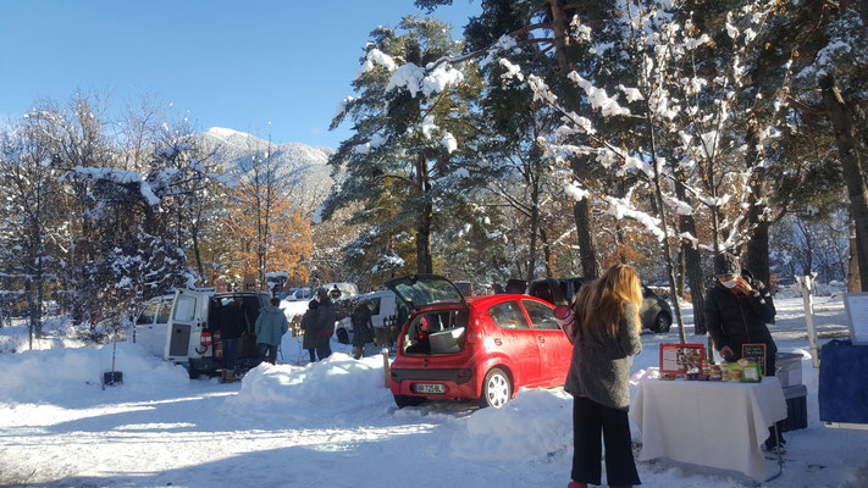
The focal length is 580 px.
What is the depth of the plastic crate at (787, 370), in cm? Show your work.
Edges: (789, 352), (789, 387)
Physical span ≈ 35.3 cm
Span in pixels = 387 − 352 = 35 px
Distance = focal length × physical span ÷ span in pixels = 580 × 35.3 ÷ 35 = 585.0 cm
